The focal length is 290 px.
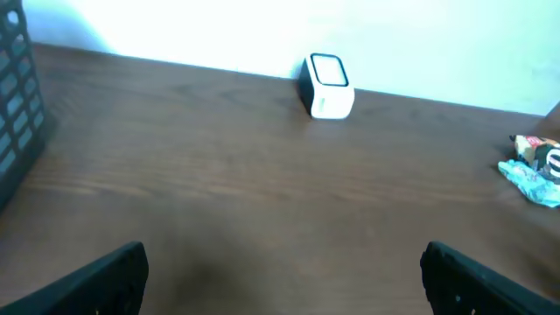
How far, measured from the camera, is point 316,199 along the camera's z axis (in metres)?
0.411

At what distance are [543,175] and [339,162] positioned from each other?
1.343 ft

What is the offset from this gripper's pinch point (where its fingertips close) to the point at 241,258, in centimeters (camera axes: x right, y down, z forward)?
(-4.5, 8.0, 22.5)

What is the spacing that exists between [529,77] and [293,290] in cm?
88.6

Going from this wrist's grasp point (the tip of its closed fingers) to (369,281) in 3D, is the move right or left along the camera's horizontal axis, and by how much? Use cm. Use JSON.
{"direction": "right", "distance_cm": 10.6}

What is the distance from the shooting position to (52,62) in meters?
0.493

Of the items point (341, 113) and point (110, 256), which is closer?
point (110, 256)

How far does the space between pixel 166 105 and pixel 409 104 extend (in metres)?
0.567

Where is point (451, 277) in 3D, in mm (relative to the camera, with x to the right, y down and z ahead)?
(48, 34, 79)

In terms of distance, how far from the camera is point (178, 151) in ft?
1.352

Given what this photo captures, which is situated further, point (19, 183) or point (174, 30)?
point (174, 30)

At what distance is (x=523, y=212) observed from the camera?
0.505 m

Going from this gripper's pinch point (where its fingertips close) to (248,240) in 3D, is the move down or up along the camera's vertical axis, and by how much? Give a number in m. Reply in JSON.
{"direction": "down", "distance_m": 0.064}

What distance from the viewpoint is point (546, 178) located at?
53.7cm

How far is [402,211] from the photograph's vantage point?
436 millimetres

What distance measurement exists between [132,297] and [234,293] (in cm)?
22.6

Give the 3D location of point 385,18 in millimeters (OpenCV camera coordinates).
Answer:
(219, -294, 597)

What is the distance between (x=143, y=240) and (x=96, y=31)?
0.435m

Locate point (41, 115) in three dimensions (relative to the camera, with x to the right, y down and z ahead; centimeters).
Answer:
(-28.7, -5.1, 33.5)

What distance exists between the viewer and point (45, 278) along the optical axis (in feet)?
0.854

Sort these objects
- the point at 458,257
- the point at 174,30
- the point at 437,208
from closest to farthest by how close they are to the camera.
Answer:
1. the point at 458,257
2. the point at 437,208
3. the point at 174,30

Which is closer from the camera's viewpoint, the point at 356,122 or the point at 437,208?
the point at 437,208

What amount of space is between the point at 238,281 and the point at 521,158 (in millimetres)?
627

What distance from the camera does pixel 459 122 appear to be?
70.8 cm

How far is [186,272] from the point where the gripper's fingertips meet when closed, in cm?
23.9

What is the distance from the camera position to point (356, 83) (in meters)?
0.698

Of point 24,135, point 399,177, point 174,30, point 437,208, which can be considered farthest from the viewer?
point 174,30
